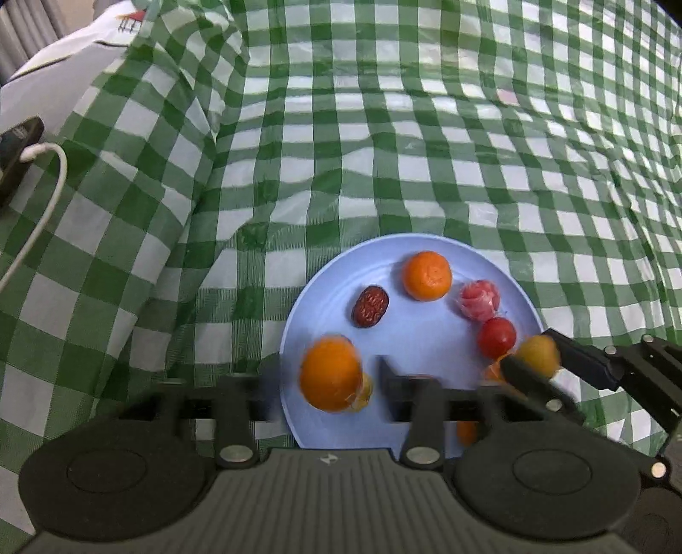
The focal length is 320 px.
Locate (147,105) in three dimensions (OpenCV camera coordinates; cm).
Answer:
(-15.4, -15.0, 20.1)

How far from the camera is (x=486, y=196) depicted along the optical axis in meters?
0.28

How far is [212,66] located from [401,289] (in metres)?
0.33

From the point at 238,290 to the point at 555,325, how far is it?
270mm

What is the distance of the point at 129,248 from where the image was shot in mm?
179

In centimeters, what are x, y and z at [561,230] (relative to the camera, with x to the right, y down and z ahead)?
(24.4, -5.7, 26.7)

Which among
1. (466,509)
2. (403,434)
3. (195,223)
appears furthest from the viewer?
(195,223)

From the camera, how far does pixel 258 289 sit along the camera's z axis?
23.9cm

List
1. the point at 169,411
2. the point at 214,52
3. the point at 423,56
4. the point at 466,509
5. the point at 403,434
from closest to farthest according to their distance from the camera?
the point at 466,509
the point at 169,411
the point at 403,434
the point at 214,52
the point at 423,56

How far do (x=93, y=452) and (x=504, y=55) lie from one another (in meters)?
0.56

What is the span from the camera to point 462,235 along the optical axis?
0.26m

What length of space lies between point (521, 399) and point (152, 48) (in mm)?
344

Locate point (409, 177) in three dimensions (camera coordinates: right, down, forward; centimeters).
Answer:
(7.7, -10.5, 29.3)

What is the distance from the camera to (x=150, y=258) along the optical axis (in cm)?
19.1

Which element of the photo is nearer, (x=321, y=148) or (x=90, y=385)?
(x=90, y=385)

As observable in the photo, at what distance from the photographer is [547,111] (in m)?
0.35

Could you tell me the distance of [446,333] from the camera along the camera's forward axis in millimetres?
224

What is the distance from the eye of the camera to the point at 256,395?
0.294 ft

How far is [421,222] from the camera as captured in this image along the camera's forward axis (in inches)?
10.56

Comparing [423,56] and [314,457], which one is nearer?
[314,457]

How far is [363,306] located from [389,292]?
30 mm

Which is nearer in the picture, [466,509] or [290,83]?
[466,509]

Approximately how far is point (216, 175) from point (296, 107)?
13.6 cm
